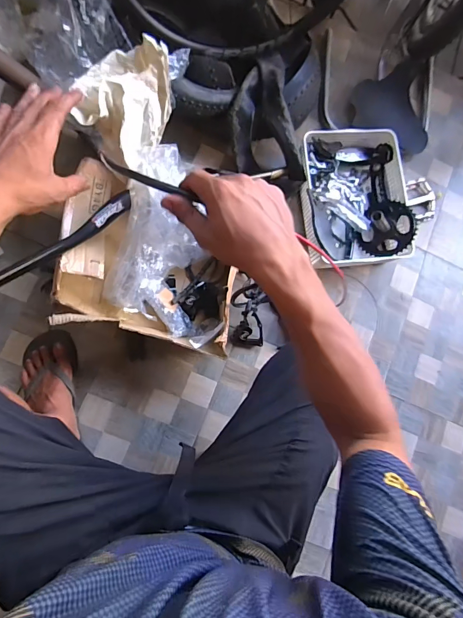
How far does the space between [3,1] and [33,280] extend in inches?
21.58

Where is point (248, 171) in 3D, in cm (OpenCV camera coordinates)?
(4.0, -34.1, 91.9)

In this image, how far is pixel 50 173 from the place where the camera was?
0.392 meters

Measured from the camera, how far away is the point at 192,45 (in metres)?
0.819

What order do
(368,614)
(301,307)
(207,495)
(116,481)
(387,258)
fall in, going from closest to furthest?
(368,614)
(301,307)
(116,481)
(207,495)
(387,258)

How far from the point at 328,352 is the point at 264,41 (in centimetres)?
83.5

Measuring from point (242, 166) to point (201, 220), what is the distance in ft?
1.980

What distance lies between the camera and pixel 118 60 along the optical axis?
2.063ft

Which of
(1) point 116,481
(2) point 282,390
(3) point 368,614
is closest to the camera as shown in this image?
(3) point 368,614

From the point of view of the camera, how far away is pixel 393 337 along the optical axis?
3.122 feet

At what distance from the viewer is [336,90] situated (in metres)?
1.006

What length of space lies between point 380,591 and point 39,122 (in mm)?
518

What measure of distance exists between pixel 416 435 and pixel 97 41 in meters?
1.134

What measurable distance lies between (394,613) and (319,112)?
3.454 feet

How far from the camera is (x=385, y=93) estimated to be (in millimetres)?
1023

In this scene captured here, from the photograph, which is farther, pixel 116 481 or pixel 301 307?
pixel 116 481

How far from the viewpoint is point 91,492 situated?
42.7 cm

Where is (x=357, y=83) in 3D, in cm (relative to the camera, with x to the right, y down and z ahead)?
(33.8, -60.4, 101.6)

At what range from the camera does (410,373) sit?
95.6 cm

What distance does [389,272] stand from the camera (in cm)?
98.4

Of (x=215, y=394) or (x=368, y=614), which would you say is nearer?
(x=368, y=614)

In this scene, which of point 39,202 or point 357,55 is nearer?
point 39,202

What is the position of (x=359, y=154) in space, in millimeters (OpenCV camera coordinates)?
(328, -397, 967)
